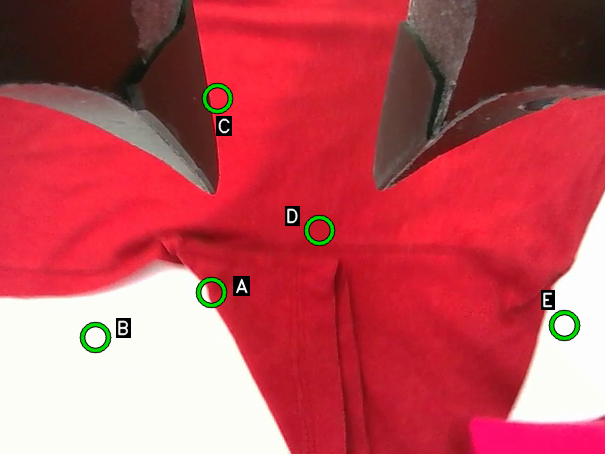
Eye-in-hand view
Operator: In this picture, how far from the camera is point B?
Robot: 257 millimetres
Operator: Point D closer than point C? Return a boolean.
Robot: true
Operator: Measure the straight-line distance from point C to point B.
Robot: 183 millimetres
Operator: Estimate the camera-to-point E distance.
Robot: 187 millimetres
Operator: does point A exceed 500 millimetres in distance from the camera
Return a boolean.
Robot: false
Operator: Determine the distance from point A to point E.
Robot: 183 millimetres
